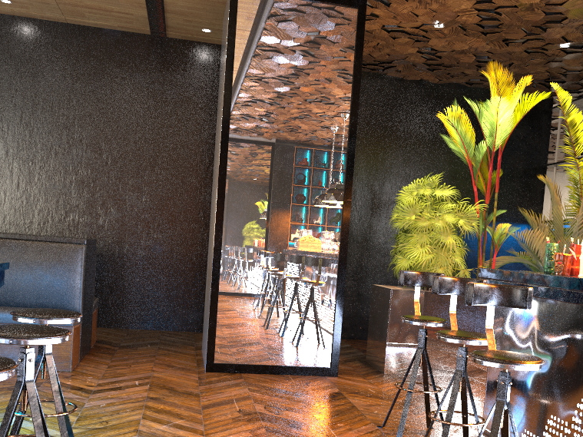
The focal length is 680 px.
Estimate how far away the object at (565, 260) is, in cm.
423.2
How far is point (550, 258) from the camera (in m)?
4.37
